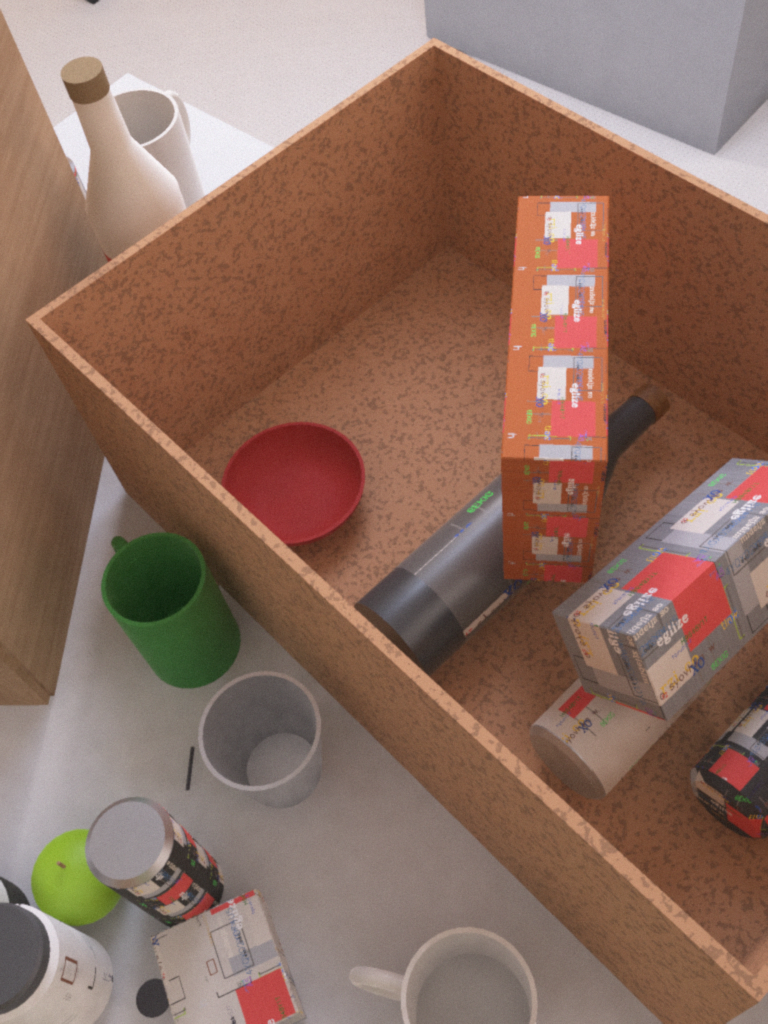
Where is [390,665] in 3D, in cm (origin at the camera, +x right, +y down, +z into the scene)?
(0.4, 8.3, 56.4)

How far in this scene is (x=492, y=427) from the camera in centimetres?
89.5

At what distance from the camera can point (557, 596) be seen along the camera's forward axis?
0.80 meters

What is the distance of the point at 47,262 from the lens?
0.82 metres

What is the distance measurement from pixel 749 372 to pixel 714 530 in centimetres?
19.7

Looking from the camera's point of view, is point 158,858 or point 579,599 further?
point 579,599

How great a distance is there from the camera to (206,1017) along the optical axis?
2.119 feet

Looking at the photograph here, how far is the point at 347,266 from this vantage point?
36.32 inches

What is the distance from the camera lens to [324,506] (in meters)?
0.86

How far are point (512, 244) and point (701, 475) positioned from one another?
0.880 feet

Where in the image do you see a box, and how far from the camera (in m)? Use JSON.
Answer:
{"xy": [228, 967], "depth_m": 0.660}

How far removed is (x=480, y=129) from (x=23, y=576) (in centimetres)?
51.0

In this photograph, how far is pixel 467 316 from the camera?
96.4cm

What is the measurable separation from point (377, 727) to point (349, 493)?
0.22m

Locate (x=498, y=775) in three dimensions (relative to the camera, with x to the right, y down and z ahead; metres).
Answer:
(0.060, 0.138, 0.541)

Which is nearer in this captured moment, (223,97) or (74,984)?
(74,984)

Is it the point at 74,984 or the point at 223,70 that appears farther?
the point at 223,70

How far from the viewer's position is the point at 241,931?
671 millimetres

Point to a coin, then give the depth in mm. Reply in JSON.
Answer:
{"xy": [152, 998], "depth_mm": 682}
